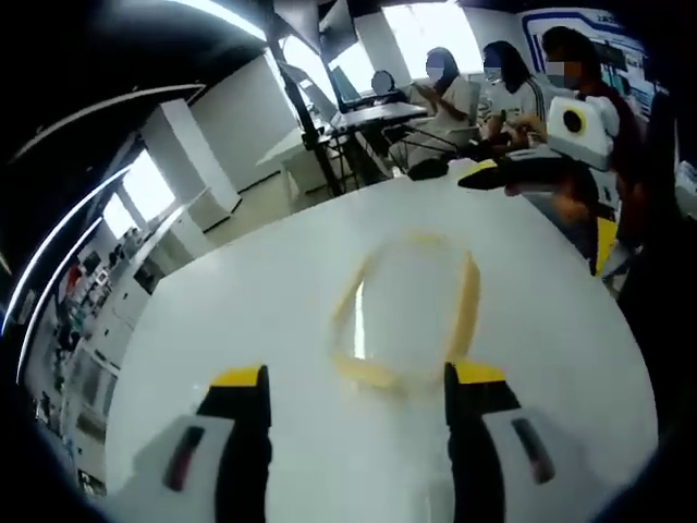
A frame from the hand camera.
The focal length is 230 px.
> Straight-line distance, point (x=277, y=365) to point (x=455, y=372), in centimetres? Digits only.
25.4
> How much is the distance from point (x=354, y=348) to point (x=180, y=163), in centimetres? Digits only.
439.5
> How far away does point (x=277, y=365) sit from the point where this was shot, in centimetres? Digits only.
27.7
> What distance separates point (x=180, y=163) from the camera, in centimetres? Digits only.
289.8
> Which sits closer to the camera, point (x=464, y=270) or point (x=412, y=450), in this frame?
point (x=412, y=450)
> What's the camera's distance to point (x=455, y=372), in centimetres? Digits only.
9.4
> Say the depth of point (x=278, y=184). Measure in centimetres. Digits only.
379.3
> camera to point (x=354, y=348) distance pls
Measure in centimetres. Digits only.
26.0
